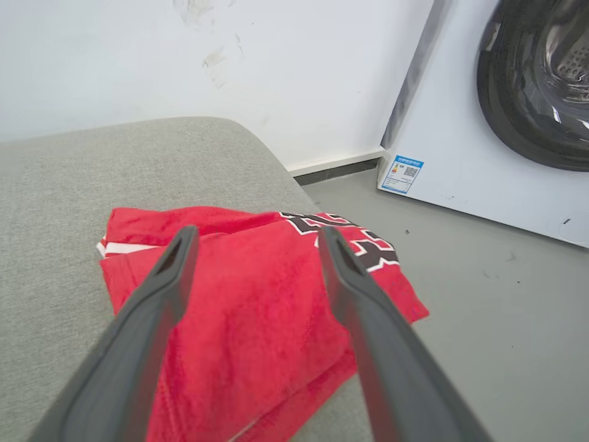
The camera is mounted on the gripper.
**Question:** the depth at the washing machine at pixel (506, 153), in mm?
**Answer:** about 799mm

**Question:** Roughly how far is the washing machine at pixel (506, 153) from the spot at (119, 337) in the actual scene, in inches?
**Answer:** about 37.3in

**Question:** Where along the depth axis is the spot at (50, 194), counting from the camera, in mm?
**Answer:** about 244mm

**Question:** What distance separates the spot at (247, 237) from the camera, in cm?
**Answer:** about 22.4cm

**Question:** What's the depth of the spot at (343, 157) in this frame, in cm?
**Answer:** about 91.9cm

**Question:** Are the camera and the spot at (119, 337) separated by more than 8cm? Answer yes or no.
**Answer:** no

